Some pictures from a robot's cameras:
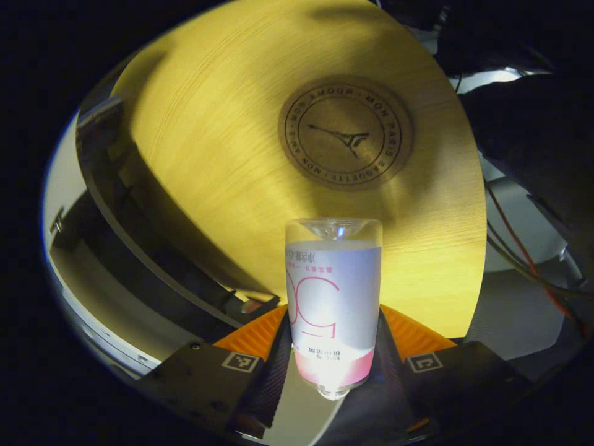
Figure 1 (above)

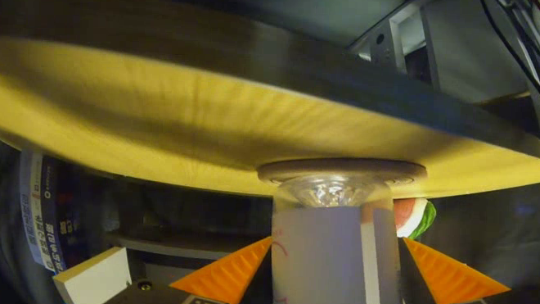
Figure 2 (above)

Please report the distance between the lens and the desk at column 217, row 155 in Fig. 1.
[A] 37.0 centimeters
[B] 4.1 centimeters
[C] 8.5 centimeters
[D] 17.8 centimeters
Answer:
D
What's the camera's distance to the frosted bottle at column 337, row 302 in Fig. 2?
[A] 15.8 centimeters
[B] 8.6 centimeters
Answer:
B
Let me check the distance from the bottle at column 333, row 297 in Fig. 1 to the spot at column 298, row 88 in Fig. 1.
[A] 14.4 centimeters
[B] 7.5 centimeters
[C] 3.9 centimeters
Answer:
A
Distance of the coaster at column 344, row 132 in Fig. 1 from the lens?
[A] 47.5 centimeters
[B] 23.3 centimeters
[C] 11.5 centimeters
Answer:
C
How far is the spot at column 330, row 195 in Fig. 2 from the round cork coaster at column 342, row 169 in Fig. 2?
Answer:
1.4 centimeters
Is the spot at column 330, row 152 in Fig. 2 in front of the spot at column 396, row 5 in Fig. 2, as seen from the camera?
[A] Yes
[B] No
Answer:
A
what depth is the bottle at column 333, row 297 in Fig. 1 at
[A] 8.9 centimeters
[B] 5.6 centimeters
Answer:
A
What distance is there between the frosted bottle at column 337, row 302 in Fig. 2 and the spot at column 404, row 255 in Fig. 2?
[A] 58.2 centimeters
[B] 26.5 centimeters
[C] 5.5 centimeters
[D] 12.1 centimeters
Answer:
C
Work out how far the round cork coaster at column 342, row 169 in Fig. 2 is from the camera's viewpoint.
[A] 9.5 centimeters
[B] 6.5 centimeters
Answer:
A
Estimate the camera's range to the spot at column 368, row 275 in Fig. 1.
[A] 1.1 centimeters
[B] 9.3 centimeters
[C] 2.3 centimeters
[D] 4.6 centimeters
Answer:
B
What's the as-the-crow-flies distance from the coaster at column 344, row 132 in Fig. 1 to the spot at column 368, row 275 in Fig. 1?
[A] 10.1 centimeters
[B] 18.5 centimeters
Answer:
A
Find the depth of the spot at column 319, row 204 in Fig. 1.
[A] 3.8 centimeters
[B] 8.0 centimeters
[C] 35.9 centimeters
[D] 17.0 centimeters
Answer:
D
